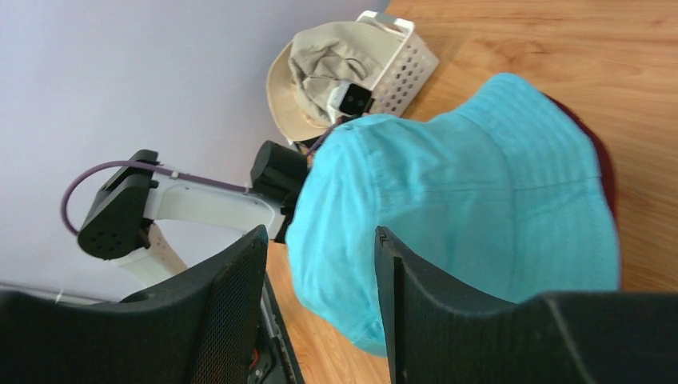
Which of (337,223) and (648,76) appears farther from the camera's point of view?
(648,76)

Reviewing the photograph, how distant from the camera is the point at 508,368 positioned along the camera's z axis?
41mm

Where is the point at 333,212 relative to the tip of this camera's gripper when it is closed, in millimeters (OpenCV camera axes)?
(5, -6, 55)

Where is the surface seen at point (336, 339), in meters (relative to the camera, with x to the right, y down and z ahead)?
(0.001, 0.223, 0.510)

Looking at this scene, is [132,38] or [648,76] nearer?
[648,76]

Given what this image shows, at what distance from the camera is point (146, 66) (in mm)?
690

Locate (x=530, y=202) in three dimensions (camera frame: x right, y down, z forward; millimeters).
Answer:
(110, 7, 193)

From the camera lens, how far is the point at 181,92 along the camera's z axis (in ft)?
2.406

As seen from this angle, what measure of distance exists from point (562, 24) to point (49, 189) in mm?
950

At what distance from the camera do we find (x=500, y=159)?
0.638 feet

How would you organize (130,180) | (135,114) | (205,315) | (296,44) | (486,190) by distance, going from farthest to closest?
(135,114), (296,44), (130,180), (486,190), (205,315)

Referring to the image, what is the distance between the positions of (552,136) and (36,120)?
852mm

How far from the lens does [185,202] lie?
44.1 centimetres

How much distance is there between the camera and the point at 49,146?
0.686m

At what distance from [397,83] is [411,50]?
5.2 centimetres

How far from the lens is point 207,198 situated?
17.68 inches

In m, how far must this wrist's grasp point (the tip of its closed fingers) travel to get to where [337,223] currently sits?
0.052

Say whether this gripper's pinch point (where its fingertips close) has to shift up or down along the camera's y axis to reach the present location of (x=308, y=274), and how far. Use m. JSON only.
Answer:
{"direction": "down", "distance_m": 0.033}

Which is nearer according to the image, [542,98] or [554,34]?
[542,98]

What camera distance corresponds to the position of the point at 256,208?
47.9 centimetres

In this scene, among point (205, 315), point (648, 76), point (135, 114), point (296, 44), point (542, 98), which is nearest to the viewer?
point (205, 315)

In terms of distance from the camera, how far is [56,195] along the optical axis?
727 millimetres

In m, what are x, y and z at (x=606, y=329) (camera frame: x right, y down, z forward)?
(0.025, 0.013, 0.032)

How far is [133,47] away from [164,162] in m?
0.243

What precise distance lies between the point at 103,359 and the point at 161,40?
77.8 centimetres

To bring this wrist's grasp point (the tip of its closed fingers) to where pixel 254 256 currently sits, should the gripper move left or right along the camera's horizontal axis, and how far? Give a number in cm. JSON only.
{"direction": "left", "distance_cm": 2.2}
